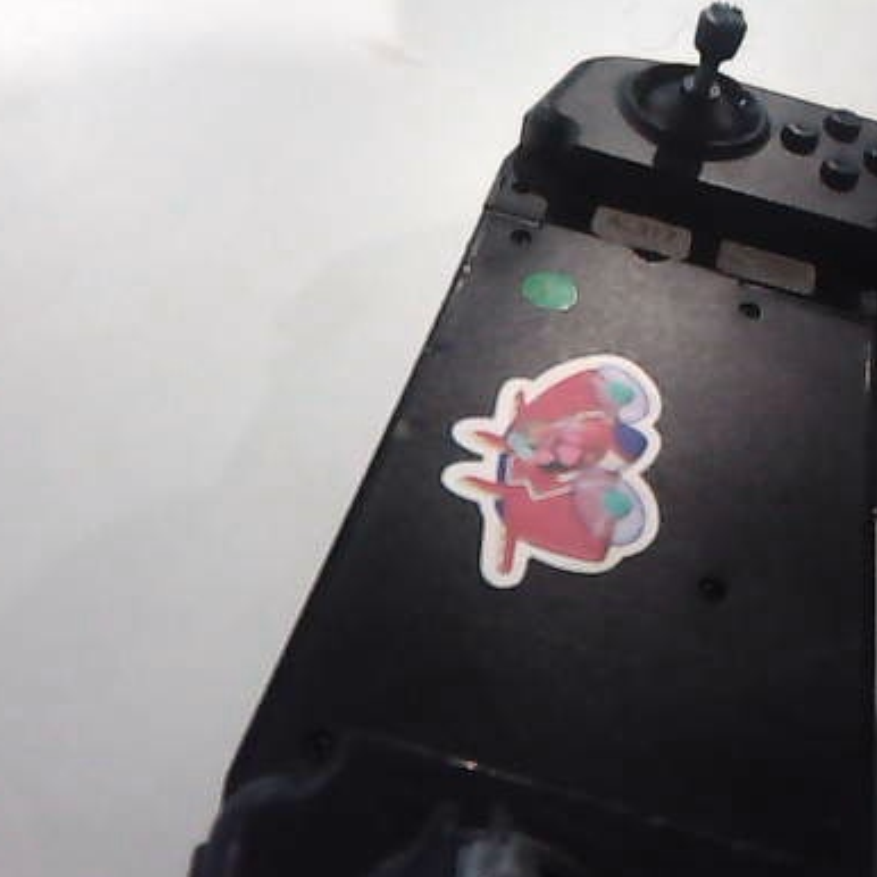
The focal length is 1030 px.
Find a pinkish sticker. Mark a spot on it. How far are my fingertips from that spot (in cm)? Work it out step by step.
Where the fingertips would meet: pixel (468, 847), depth: about 9.5 cm
Pinkish sticker: pixel (566, 448), depth: about 16.3 cm
Forward = object depth - fingertip depth = 16.3 - 9.5 = 6.8 cm
Right of the fingertips: about 0.9 cm
Down from the fingertips: about -3.6 cm
Total distance = sqrt(forward^2 + right^2 + down^2) = sqrt(6.8^2 + 0.9^2 + (-3.6)^2) = 7.7 cm
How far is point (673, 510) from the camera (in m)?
0.16
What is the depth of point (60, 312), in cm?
19.7
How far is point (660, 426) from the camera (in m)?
0.17
